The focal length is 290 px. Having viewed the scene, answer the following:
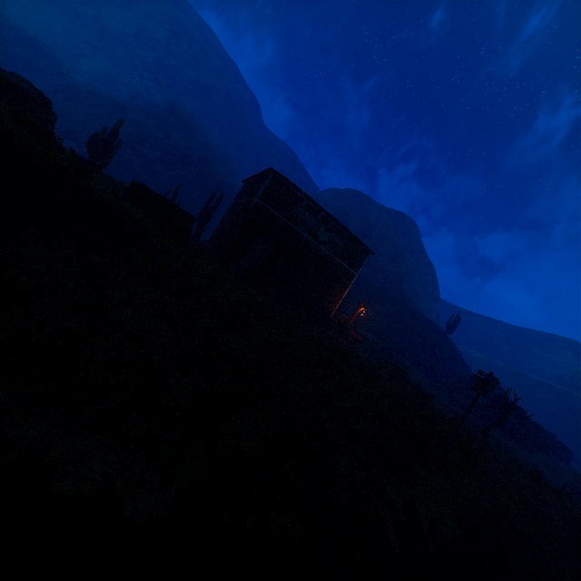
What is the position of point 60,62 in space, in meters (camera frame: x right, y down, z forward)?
(-43.89, -43.55, 55.41)

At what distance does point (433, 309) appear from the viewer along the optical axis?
195 ft

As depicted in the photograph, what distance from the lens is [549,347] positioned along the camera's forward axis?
256 ft

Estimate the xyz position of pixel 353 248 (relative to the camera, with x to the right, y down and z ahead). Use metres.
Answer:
(4.92, -3.29, 22.64)

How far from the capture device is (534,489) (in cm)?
1302

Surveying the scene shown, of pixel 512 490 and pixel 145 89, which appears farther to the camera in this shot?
pixel 145 89

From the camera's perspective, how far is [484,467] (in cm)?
1217

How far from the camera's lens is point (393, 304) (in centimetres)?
3866

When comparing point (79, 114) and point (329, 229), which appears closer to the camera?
point (329, 229)

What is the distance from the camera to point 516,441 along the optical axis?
24.4 metres

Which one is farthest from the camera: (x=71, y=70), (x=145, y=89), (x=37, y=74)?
(x=145, y=89)

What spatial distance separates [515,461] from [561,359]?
8382cm

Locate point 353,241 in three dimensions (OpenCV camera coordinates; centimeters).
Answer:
(488, -383, 2248)

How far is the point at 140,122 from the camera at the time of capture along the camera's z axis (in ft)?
150

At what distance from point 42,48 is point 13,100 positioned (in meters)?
61.9

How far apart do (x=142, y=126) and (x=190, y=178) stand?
37.2 ft

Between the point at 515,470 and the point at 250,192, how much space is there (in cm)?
2216

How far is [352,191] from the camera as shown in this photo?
70.1 m

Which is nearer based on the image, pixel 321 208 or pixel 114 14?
pixel 321 208

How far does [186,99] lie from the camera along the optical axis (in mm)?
77062

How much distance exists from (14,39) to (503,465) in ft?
275

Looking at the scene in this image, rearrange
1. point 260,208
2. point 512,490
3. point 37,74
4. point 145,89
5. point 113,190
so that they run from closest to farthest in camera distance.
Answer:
point 512,490
point 113,190
point 260,208
point 37,74
point 145,89

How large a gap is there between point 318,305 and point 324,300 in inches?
24.9
